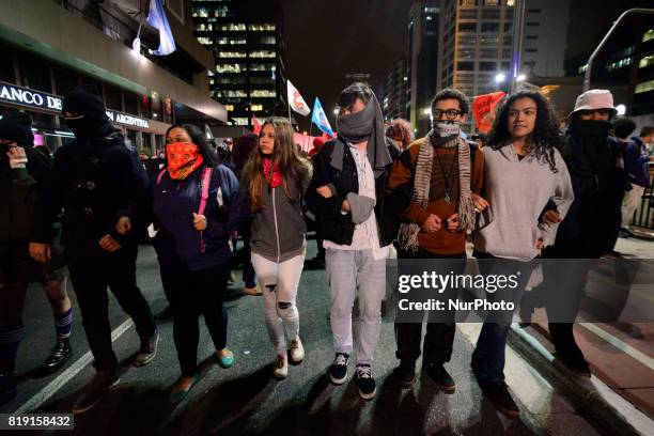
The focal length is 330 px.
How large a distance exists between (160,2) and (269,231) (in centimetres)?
1674

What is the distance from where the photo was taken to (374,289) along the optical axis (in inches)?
108

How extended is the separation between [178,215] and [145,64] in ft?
75.4

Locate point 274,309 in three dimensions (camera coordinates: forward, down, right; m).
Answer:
(2.97, 0.81, -0.47)

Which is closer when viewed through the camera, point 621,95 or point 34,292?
point 34,292

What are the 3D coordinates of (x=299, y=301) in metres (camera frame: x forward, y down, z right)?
(4.73, 1.19, -0.39)

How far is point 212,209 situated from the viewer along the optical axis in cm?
268

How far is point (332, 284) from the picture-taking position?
2.76 metres

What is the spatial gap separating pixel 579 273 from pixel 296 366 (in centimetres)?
277

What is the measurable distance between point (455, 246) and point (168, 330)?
3.32 m

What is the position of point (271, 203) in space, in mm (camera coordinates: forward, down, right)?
(2832, -123, -468)

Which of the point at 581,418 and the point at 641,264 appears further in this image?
the point at 641,264

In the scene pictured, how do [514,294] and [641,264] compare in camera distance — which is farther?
[641,264]

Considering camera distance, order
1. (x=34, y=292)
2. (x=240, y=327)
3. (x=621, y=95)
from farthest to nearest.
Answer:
(x=621, y=95) > (x=34, y=292) > (x=240, y=327)

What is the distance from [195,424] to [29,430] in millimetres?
1187

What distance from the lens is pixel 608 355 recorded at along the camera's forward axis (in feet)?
10.3

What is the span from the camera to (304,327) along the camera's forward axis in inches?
156

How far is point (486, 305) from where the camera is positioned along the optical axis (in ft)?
9.34

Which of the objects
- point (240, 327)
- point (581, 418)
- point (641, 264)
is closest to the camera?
point (581, 418)

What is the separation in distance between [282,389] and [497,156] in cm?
261

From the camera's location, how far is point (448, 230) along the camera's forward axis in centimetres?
260

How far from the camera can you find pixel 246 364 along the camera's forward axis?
126 inches

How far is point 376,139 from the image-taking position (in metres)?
2.68
